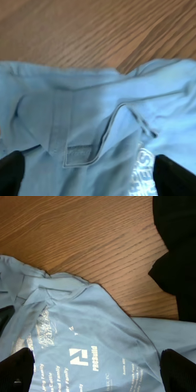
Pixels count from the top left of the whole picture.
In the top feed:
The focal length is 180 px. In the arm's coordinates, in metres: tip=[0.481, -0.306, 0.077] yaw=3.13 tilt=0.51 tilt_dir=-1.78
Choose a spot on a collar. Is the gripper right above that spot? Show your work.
Collar: pixel (79, 130)
Going straight down, the gripper lands at: (81, 138)
Error right in the picture ≈ -0.002 m
Error up in the picture ≈ 0.007 m
Picture right, in the arm's axes = (cos(yaw), sin(yaw)) = (cos(3.13), sin(3.13)) = (-1.000, 0.012)
Picture up, in the arm's axes = (-sin(yaw), cos(yaw)) = (-0.012, -1.000)
Move = error right × picture right + error up × picture up = -0.002 × (-1.000, 0.012) + 0.007 × (-0.012, -1.000) = (0.002, -0.007) m
Target = tip + move = (0.481, -0.306) + (0.002, -0.007) = (0.483, -0.313) m
Distance to move = √(0.002² + (-0.007)²) = 0.007 m
Lined up (within 0.02 m)? 0.007 < 0.02, so yes
